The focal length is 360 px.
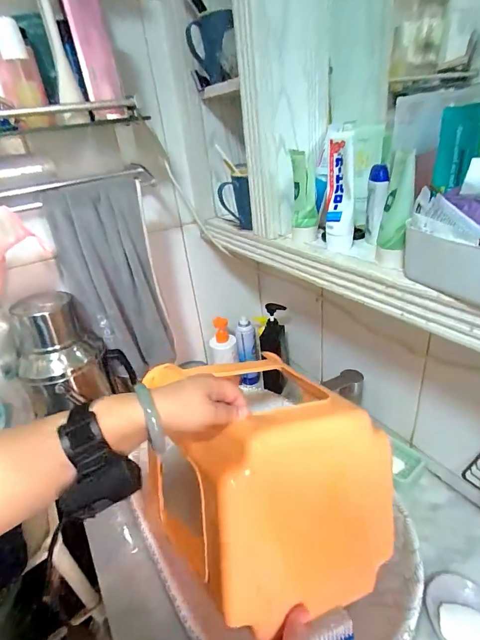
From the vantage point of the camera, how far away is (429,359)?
58.3cm

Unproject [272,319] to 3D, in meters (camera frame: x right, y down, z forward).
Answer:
(0.079, -0.002, 0.877)

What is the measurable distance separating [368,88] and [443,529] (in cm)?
89.1

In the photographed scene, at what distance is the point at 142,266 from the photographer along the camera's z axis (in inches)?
27.00

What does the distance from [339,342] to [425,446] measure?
257 millimetres

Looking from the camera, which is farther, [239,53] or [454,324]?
[239,53]

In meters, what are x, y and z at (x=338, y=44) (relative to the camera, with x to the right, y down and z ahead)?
(0.193, -0.541, 0.702)

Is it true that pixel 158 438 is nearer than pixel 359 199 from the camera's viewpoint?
Yes

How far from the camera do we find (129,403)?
358 millimetres

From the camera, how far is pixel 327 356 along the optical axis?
0.776 m

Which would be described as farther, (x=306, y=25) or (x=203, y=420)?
(x=306, y=25)

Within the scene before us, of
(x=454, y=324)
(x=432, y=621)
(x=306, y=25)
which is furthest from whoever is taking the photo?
(x=306, y=25)

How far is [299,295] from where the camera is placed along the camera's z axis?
790mm

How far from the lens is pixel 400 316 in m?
0.440

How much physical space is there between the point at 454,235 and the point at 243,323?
611 mm

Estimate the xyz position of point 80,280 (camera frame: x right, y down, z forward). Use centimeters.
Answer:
(-28.0, -6.9, 62.8)

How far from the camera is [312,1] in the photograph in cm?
62.1

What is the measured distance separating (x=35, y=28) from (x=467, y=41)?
1.300 m

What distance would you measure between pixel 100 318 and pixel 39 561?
414mm

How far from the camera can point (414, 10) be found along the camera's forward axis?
1.017 m

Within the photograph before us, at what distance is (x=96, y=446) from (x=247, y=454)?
0.147 metres

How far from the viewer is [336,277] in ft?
1.672

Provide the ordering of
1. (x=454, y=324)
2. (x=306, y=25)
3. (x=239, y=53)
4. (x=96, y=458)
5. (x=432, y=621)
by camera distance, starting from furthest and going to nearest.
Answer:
(x=306, y=25)
(x=239, y=53)
(x=432, y=621)
(x=454, y=324)
(x=96, y=458)
